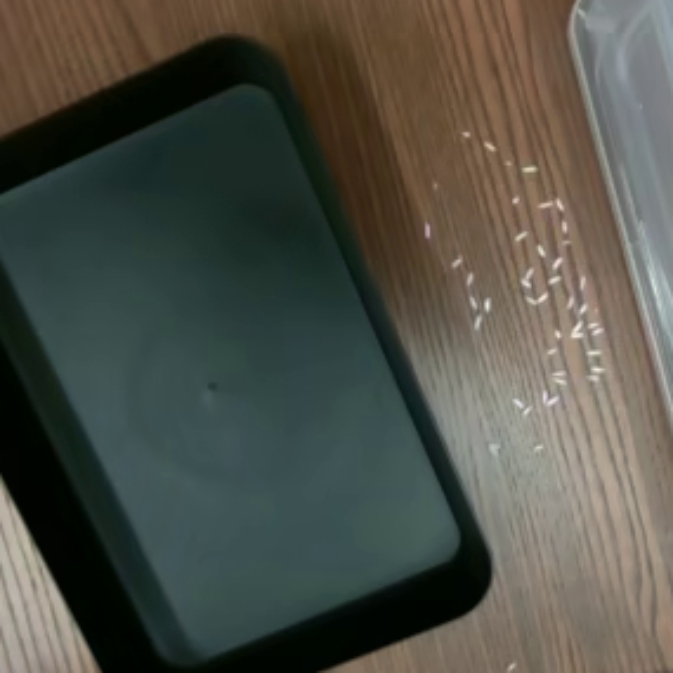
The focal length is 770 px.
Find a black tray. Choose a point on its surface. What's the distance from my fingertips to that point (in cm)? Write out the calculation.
Where the fingertips would meet: pixel (354, 657), depth ~ 9.5 cm
Black tray: pixel (140, 289), depth ~ 36.6 cm
Forward = object depth - fingertip depth = 36.6 - 9.5 = 27.1 cm
Right of the fingertips ~ -10.5 cm
Down from the fingertips ~ -8.0 cm
Distance = sqrt(forward**2 + right**2 + down**2) = sqrt(27.1**2 + (-10.5)**2 + (-8.0)**2) = 30.1 cm
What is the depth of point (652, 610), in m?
0.388
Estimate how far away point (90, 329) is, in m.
0.370
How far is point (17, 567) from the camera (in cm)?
39.1
